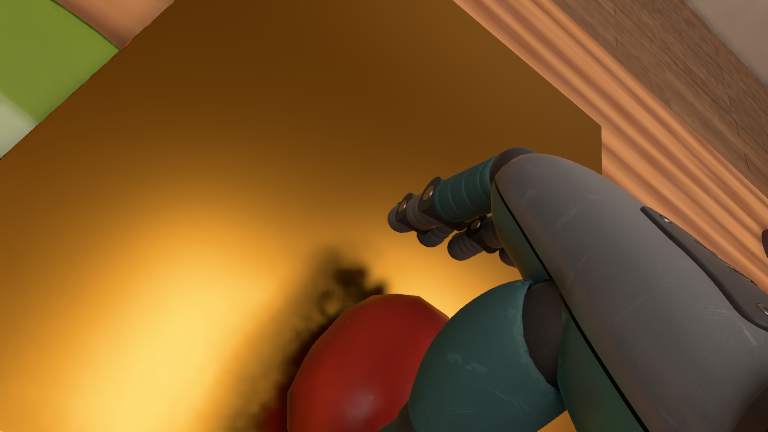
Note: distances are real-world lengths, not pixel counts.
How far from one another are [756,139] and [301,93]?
3250mm

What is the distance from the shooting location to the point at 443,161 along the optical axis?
0.314 m

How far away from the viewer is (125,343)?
174 mm

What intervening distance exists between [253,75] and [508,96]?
22.3 centimetres

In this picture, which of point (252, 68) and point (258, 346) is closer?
point (258, 346)

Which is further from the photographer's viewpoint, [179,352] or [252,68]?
[252,68]

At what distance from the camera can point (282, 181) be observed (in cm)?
24.0

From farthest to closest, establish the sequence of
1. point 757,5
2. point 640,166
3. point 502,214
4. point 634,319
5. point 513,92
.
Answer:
point 757,5 > point 640,166 > point 513,92 > point 502,214 > point 634,319

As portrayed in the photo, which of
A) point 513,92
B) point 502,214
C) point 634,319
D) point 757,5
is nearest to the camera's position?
point 634,319

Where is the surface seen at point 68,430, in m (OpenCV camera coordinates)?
(-0.104, 0.071, 0.155)

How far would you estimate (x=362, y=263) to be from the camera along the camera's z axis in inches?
9.66

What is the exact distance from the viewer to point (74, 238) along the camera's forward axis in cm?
17.9

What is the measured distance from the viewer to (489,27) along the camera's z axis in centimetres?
47.3

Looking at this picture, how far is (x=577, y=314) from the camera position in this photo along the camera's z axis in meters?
0.085

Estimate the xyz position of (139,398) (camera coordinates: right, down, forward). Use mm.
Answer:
(-88, 66, 169)

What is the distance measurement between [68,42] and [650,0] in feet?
10.467

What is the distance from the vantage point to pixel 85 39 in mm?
217

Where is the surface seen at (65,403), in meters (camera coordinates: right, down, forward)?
(-0.107, 0.063, 0.158)

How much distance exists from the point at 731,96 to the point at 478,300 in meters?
3.417

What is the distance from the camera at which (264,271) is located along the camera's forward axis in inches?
8.45

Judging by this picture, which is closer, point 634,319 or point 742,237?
point 634,319

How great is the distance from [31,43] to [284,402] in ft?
0.620

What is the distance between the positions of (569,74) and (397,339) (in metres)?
0.449
